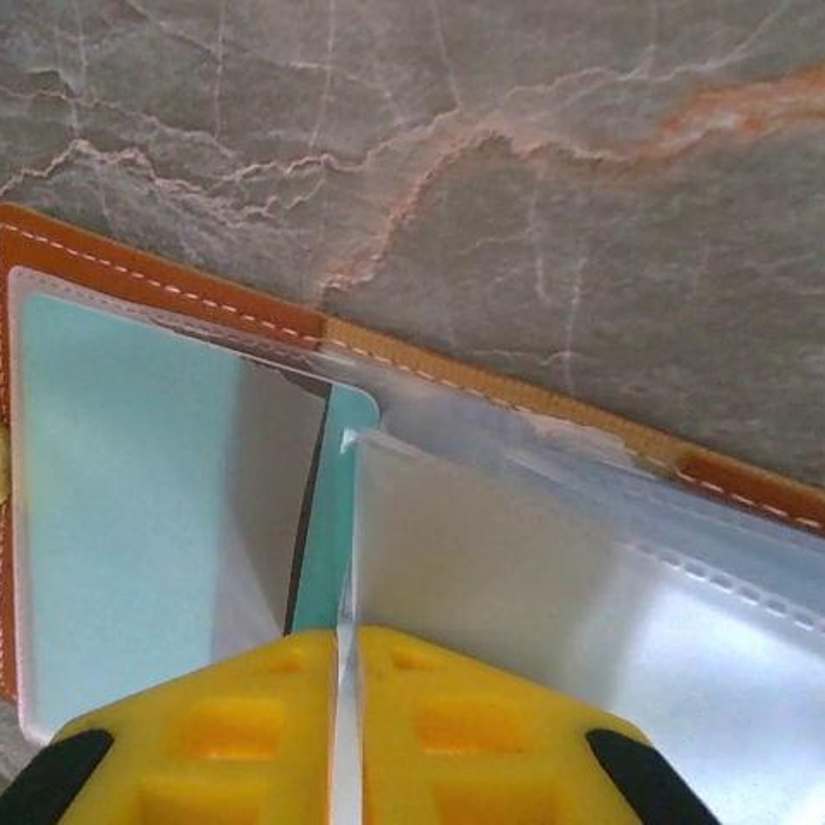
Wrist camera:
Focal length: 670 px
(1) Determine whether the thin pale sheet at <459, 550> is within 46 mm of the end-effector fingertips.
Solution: Yes.
